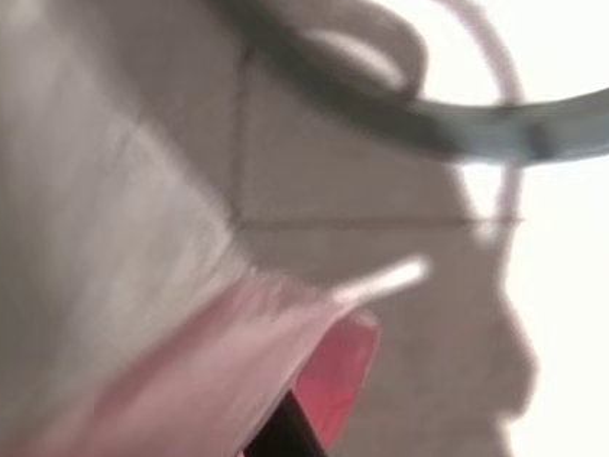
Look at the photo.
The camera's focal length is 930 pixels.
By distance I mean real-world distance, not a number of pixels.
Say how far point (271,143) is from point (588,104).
96 mm.
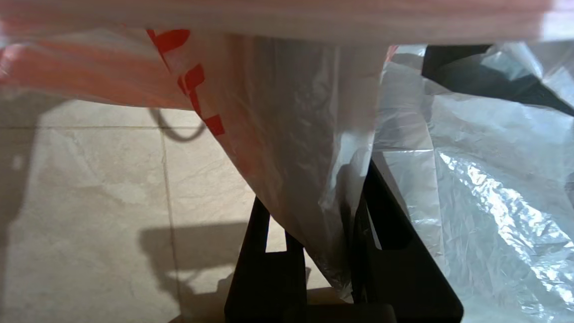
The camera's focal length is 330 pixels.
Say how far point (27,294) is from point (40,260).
72 mm.
